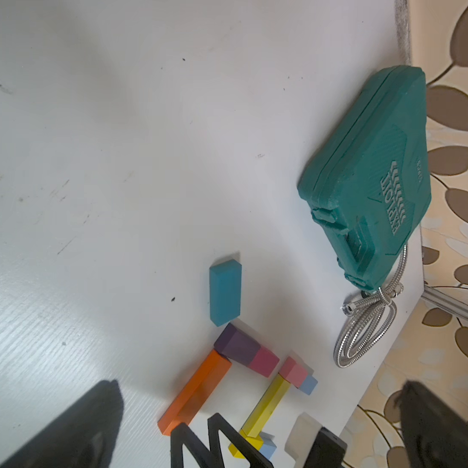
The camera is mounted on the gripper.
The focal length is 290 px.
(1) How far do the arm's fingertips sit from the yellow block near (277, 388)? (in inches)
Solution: 14.4 inches
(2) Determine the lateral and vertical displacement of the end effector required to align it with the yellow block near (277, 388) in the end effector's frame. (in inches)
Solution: 1.0 inches to the right and 11.5 inches down
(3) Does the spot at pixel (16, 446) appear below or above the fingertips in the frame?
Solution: Below
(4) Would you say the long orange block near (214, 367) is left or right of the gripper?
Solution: Left
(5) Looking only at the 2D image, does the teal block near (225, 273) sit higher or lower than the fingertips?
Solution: Higher
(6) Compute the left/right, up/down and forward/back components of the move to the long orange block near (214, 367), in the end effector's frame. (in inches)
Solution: 2.0 inches to the left, 6.8 inches down and 6.0 inches forward
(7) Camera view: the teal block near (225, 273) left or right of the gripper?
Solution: Left
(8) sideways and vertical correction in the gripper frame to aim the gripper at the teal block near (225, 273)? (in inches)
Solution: 1.3 inches to the left and 2.6 inches down
